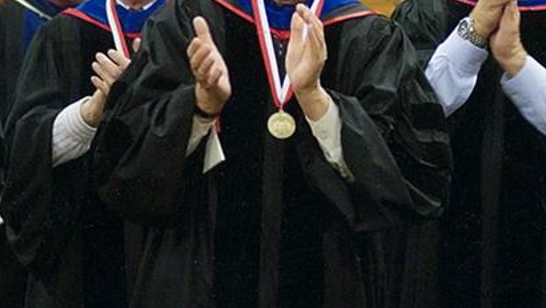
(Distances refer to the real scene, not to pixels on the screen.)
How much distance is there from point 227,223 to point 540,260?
173 cm

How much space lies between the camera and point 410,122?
401 inches

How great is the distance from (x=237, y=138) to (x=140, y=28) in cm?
152

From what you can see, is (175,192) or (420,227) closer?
(175,192)

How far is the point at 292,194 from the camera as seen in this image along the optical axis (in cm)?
1011

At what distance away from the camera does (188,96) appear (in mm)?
9756

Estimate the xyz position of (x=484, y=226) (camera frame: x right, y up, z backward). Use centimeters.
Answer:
(67, -23, -1155)

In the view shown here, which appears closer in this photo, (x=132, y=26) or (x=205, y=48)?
(x=205, y=48)

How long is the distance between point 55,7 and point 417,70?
4001 millimetres

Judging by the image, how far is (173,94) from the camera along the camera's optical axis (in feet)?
32.3

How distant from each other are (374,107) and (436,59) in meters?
1.23

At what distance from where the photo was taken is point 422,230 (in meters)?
11.7

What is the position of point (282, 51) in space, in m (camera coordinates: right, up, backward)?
(0.03, 0.29, -10.23)

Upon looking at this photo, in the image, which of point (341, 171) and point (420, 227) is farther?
point (420, 227)

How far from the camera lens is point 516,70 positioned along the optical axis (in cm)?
1102

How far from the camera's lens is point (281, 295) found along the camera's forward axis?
1005 centimetres

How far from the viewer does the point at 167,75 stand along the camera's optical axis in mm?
10154

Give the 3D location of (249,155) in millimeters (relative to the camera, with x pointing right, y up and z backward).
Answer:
(-65, -4, -10150)

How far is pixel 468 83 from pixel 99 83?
1.27 metres

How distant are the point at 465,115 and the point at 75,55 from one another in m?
1.25

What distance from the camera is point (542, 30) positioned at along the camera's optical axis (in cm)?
1169
